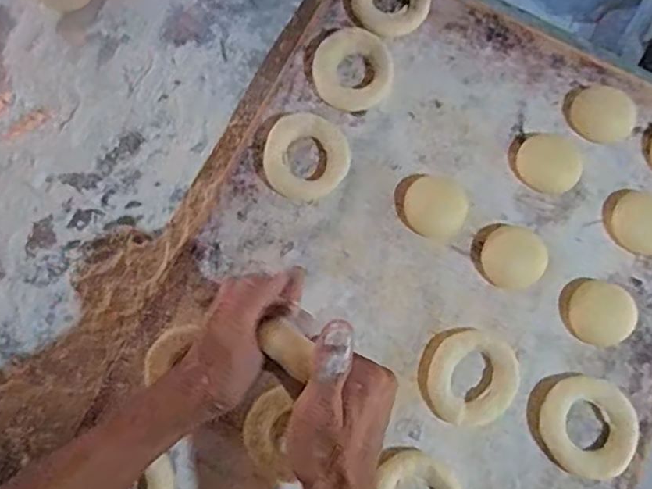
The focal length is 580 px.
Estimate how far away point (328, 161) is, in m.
0.502
